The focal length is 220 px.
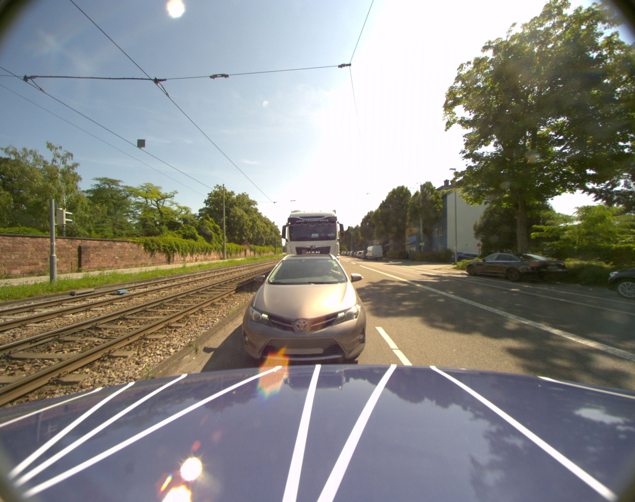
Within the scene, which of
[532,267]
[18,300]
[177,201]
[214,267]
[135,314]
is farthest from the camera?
[177,201]

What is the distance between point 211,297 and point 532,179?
58.1 ft

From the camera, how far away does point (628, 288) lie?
708 cm

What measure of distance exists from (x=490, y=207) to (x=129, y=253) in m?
27.9

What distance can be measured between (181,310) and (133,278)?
671 cm

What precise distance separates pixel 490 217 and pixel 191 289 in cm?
2389

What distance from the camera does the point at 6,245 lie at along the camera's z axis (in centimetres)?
1033

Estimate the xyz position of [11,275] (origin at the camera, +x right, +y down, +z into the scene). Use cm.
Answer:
(-1445, 101, 1047)

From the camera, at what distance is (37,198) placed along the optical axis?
2503cm

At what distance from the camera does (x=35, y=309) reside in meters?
6.14

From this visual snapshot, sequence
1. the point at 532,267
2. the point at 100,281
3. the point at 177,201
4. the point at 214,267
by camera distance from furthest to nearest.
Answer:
the point at 177,201 > the point at 214,267 > the point at 532,267 > the point at 100,281

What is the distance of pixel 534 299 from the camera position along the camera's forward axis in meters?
7.44

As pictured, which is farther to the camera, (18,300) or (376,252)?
(376,252)

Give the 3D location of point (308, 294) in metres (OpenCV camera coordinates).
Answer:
(-0.16, 0.67, 3.62)

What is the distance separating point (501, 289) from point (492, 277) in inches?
201

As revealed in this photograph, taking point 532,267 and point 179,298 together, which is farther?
point 532,267

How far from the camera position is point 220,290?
32.0ft

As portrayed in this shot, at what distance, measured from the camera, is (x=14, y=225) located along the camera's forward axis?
26680 millimetres

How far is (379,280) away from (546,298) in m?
6.14

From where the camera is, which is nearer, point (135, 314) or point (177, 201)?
point (135, 314)

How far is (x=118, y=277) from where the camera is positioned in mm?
10571

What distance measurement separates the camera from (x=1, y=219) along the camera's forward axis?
25.4 meters

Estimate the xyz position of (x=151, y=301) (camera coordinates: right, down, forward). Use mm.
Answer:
(-5691, 1641, 7578)
